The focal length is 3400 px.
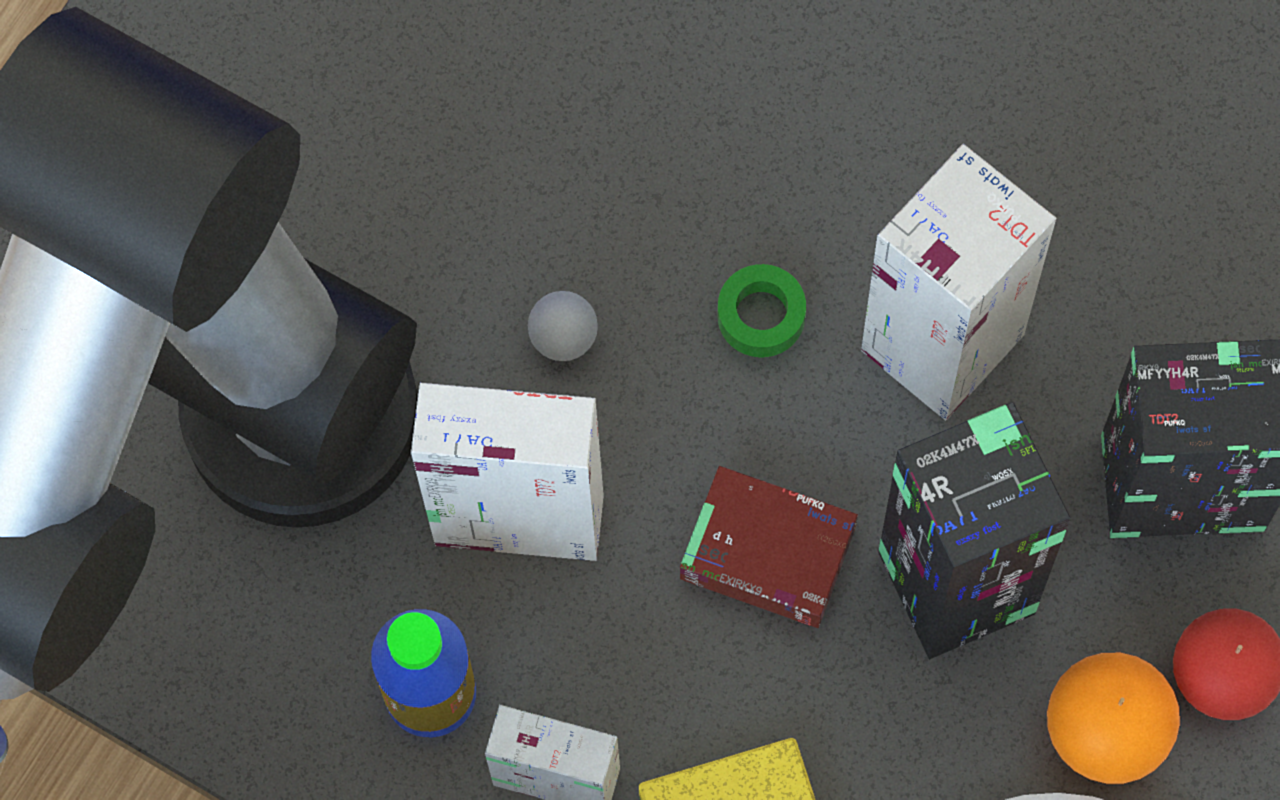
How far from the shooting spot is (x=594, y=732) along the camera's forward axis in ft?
6.352

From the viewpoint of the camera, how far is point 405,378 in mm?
2061

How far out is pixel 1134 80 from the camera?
2.155 m

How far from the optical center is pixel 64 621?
1.702 meters

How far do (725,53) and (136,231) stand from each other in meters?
0.693

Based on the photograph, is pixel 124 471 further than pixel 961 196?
Yes

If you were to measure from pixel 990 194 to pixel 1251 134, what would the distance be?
0.296 m

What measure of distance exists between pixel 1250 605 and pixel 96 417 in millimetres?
754

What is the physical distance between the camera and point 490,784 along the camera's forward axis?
2016mm

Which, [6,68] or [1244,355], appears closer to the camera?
[6,68]

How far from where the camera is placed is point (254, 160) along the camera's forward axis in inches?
61.65

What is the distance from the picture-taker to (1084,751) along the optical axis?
1960 mm

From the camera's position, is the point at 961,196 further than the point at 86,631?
Yes

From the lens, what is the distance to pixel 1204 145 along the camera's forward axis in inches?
84.25

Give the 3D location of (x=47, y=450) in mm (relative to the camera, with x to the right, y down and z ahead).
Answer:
(-287, 24, 1651)

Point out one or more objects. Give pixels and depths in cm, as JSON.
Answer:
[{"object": "bottle", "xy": [424, 672], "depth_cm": 192.6}]

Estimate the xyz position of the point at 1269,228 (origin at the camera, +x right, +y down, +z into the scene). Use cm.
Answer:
(39.2, -10.7, 212.2)

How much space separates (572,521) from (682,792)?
171mm
